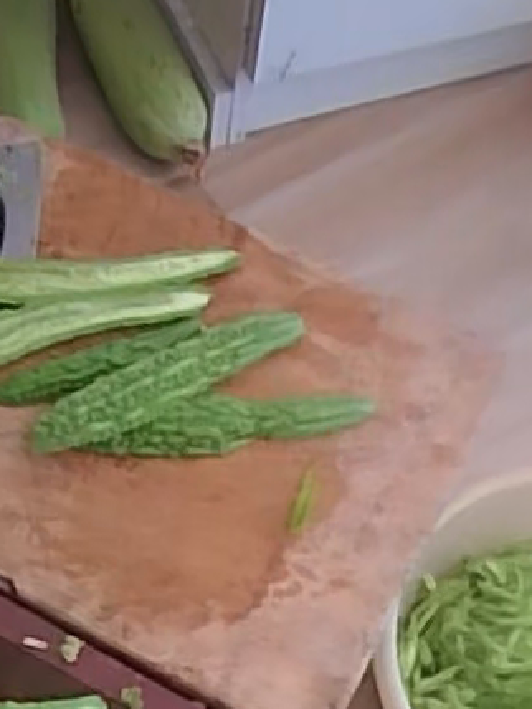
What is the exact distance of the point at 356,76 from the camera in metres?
1.07

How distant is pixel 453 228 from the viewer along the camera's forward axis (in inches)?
41.22

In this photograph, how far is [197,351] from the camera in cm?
65.8

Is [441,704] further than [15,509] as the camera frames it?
Yes

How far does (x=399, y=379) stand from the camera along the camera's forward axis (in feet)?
2.27

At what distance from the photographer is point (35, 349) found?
659mm

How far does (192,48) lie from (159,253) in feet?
1.26

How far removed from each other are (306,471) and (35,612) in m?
0.18

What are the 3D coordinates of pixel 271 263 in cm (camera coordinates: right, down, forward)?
(0.3, -5.8, 72.4)

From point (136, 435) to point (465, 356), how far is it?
0.22 meters

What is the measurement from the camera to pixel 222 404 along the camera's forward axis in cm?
65.0

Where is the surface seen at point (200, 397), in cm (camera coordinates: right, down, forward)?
(-3.9, 2.6, 64.6)

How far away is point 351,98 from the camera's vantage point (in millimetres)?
1102

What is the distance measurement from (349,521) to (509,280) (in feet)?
1.58

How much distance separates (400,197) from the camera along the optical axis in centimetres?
105.3

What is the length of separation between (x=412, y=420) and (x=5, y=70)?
665mm

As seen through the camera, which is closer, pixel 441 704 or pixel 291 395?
pixel 291 395

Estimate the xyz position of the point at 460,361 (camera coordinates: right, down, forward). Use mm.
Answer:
(123, 6, 701)

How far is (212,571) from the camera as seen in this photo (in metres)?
0.60

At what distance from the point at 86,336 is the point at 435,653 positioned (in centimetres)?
35.2
